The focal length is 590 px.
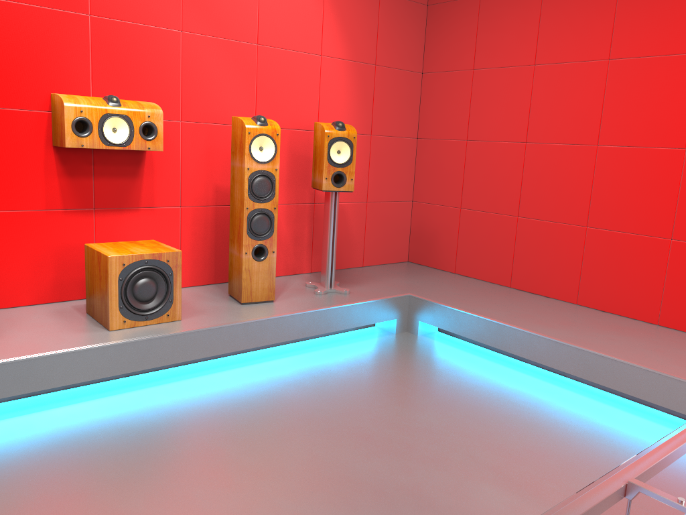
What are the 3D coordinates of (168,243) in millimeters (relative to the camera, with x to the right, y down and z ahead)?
(-1042, -82, 3546)

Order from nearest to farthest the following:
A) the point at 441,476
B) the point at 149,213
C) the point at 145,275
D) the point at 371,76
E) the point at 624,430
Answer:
the point at 441,476 < the point at 624,430 < the point at 145,275 < the point at 149,213 < the point at 371,76

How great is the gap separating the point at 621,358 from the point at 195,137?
2.60m

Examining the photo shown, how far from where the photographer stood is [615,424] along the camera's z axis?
106 inches

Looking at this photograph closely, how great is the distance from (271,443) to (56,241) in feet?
5.53

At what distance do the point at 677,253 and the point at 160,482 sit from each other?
2.90 m

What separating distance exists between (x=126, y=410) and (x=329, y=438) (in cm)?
89

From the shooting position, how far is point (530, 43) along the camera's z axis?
3.91 metres

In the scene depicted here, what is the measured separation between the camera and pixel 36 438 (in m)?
2.27

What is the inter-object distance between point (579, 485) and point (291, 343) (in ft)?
5.94

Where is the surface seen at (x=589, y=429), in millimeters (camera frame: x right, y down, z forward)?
(1088, 757, 2618)

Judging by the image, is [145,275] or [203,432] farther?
[145,275]

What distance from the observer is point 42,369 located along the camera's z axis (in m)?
2.45

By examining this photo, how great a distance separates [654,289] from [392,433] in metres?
1.92

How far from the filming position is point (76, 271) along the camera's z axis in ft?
10.6

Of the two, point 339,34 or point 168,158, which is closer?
point 168,158

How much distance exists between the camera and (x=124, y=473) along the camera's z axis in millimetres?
2075

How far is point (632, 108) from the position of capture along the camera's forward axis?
3.44 metres

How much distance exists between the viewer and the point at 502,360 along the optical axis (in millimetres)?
3431

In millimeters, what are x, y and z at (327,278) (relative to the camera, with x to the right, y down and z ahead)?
(-95, 133, 3742)

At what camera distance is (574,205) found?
3755 mm

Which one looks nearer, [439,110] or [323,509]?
[323,509]

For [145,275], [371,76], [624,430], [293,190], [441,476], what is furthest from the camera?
[371,76]
